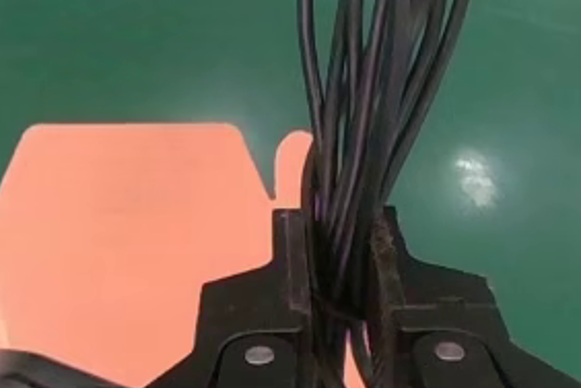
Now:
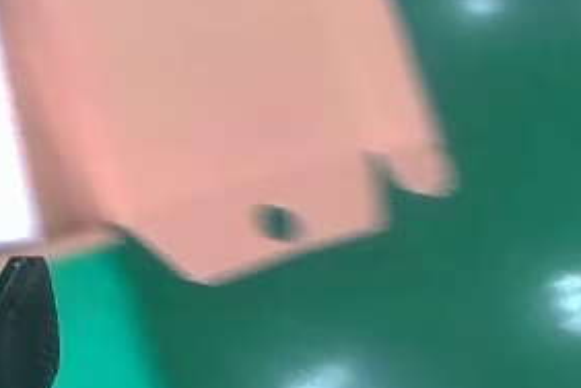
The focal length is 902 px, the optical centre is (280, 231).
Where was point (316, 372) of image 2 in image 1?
out of view
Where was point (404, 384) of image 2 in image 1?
out of view
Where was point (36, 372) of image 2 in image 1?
on the gripper
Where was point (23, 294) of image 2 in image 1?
on the gripper
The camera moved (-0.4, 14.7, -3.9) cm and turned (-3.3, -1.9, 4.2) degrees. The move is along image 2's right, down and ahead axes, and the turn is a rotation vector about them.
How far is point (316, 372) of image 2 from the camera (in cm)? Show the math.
Match in image 1: out of view, so can't triangulate
Depth by eye ≈ 54.7 cm
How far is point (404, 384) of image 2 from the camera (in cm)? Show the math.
Match in image 1: out of view, so can't triangulate
Depth by eye ≈ 57.9 cm
